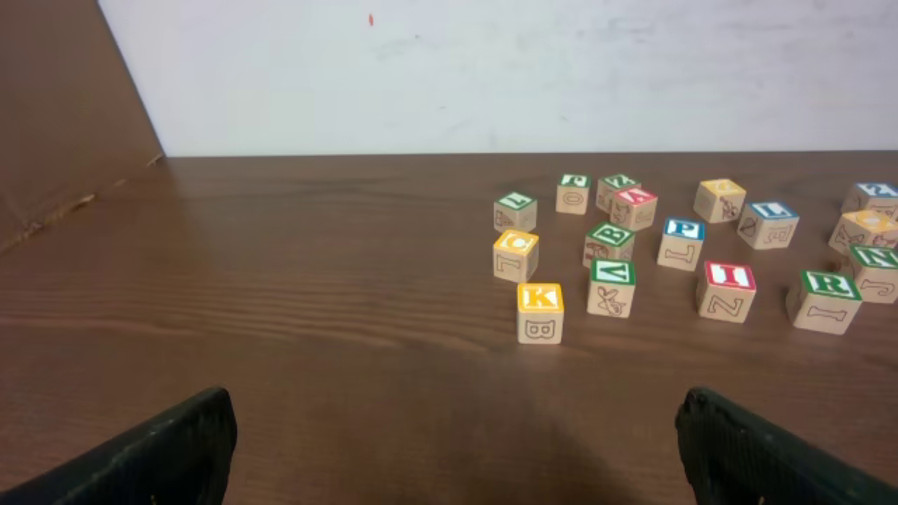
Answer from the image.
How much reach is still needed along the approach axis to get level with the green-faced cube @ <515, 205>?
Close to 32.5 centimetres.
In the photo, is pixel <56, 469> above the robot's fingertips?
No.
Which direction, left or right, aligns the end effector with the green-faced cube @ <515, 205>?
Looks like right.
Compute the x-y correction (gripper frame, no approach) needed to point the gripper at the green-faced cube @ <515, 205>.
Shift 5.8 centimetres to the right and 7.3 centimetres down.
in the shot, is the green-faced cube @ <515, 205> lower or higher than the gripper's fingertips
In the shot, the green-faced cube @ <515, 205> appears higher than the gripper's fingertips.
